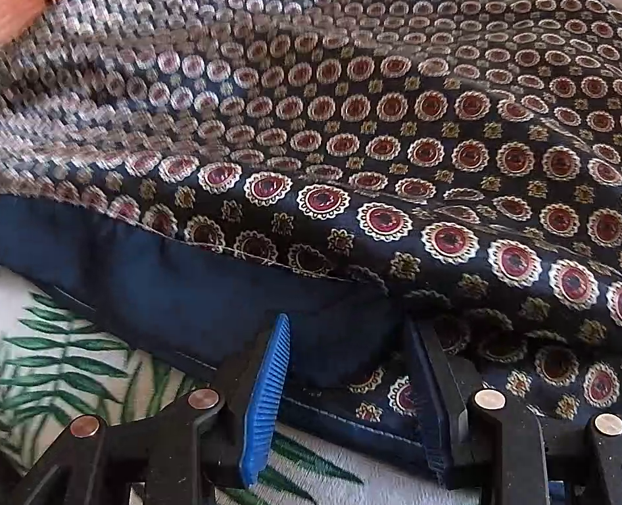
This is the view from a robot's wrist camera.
In terms of distance to the camera, between the slippery patterned garment at pixel 415,141 and the point at 581,229 the larger belongs to the slippery patterned garment at pixel 415,141.
The real-world distance between the slippery patterned garment at pixel 415,141 and the point at 531,442 is approximately 15.6 cm.
The point at 321,133 sits 21.0 cm from the camera.
The depth at the point at 565,377 is 10.7 cm.
Straight-line distance, the point at 565,377 to the point at 345,341: 7.3 cm.
Measured from the camera, the point at 146,427 is 7.6 cm away.
